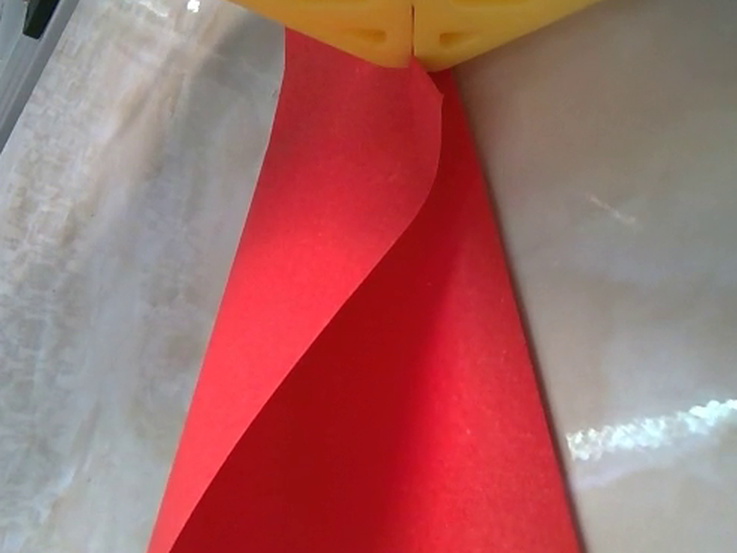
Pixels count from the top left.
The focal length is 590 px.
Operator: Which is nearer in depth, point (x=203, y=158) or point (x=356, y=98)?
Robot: point (x=356, y=98)
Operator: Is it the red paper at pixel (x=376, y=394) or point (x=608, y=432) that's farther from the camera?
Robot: red paper at pixel (x=376, y=394)
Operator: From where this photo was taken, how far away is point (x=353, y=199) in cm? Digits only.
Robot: 9.6
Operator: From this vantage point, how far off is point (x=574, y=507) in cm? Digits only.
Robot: 6.5
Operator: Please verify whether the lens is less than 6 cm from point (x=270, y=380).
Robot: No.
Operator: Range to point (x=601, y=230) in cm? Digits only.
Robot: 6.8
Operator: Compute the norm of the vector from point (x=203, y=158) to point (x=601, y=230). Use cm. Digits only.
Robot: 12.4
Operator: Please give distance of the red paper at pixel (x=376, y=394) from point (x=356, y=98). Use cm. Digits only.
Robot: 5.1
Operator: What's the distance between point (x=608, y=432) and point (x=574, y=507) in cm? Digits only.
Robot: 0.9
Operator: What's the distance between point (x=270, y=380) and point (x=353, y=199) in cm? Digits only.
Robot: 3.2
